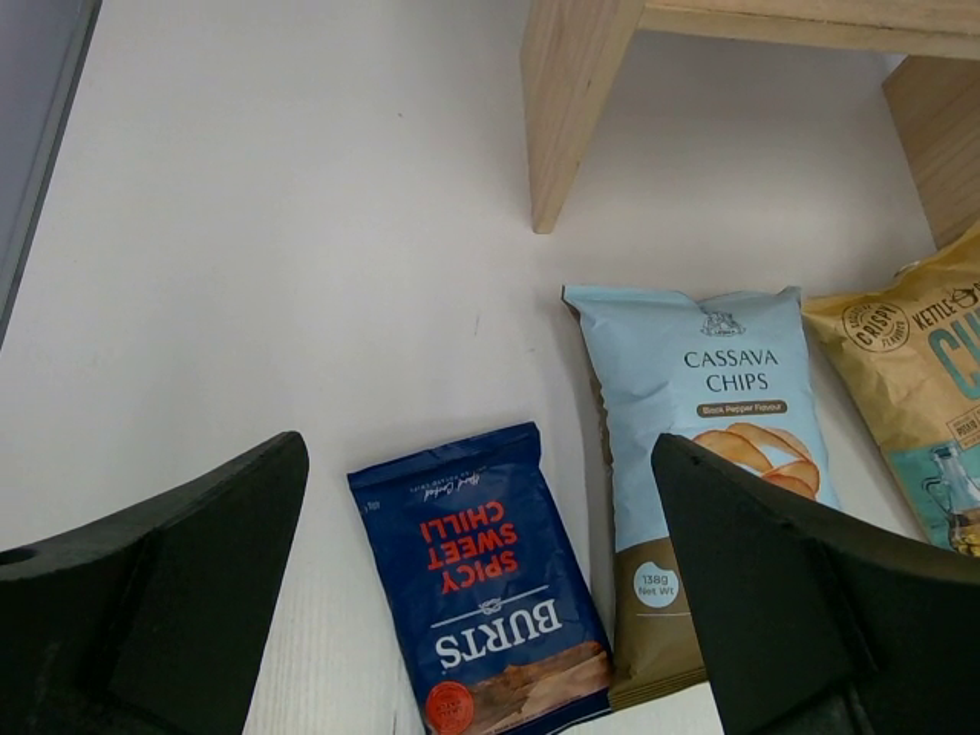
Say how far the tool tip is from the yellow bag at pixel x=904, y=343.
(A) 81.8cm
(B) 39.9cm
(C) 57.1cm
B
